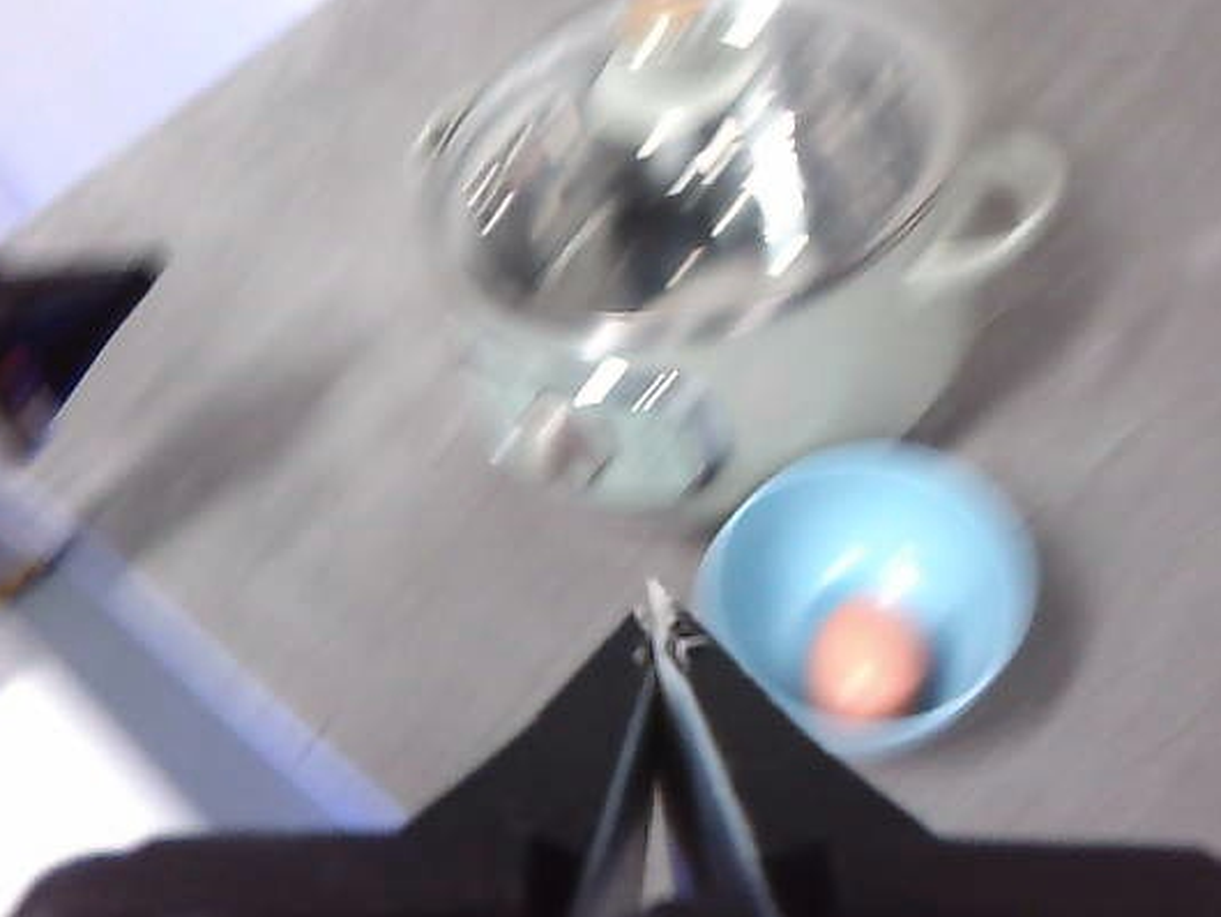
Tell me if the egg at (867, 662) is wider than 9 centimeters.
no
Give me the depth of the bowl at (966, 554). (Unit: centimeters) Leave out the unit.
42.0
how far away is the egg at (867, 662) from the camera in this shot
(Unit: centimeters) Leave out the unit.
39.3
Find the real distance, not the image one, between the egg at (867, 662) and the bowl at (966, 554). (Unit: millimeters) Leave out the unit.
65
